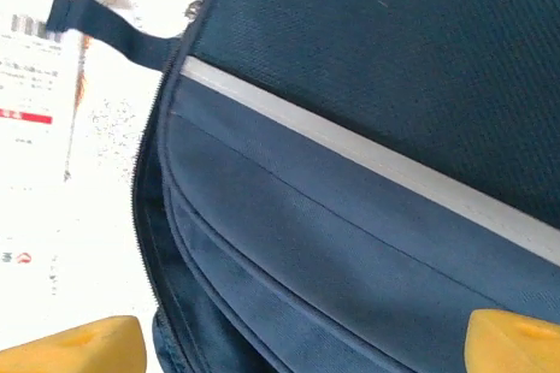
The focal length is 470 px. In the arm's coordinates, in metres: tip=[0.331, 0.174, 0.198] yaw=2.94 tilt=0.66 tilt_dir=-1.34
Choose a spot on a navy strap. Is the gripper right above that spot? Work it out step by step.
Navy strap: at (81, 12)
Going straight down, the gripper lands at: (367, 290)
Offset right in the picture ≈ -0.214 m
Offset up in the picture ≈ 0.177 m
Picture right, in the arm's axes = (cos(yaw), sin(yaw)) = (cos(2.94), sin(2.94)) = (-0.980, 0.200)
Picture up, in the arm's axes = (-sin(yaw), cos(yaw)) = (-0.200, -0.980)
Move = offset right × picture right + offset up × picture up = -0.214 × (-0.980, 0.200) + 0.177 × (-0.200, -0.980) = (0.174, -0.216) m
Goal = tip + move = (0.331, 0.174) + (0.174, -0.216) = (0.505, -0.042) m
Length of the move = √(0.174² + (-0.216)²) = 0.277 m
Lined up (within 0.02 m)? 0.277 ≥ 0.02, so no
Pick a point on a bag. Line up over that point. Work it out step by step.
Bag: at (414, 125)
Going straight down, the gripper lands at: (367, 290)
Offset right in the picture ≈ 0.019 m
Offset up in the picture ≈ 0.056 m
Picture right, in the arm's axes = (cos(yaw), sin(yaw)) = (cos(2.94), sin(2.94)) = (-0.980, 0.200)
Picture up, in the arm's axes = (-sin(yaw), cos(yaw)) = (-0.200, -0.980)
Move = offset right × picture right + offset up × picture up = 0.019 × (-0.980, 0.200) + 0.056 × (-0.200, -0.980) = (-0.030, -0.051) m
Goal = tip + move = (0.331, 0.174) + (-0.030, -0.051) = (0.301, 0.123) m
Length of the move = √((-0.030)² + (-0.051)²) = 0.059 m
Lined up before moving (within 0.02 m)? 0.059 ≥ 0.02, so no
